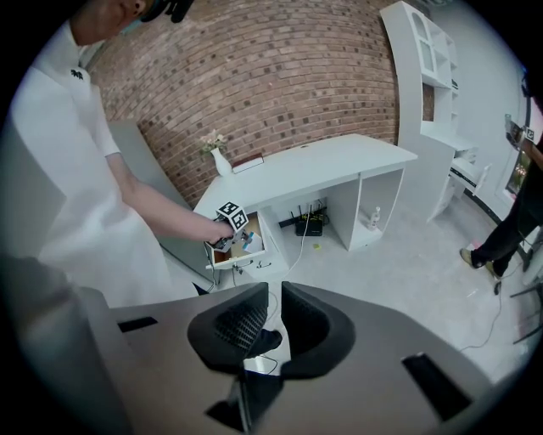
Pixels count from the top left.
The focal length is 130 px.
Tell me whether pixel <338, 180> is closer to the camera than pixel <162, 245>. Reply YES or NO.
YES

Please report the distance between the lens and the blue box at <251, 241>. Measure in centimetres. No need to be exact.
55 centimeters

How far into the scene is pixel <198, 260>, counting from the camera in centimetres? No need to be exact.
104 centimeters

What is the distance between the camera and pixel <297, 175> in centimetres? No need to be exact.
62 centimeters

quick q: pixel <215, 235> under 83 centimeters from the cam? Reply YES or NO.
YES

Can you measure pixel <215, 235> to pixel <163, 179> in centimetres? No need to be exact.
98 centimeters

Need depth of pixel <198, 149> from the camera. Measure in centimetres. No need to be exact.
90 centimeters

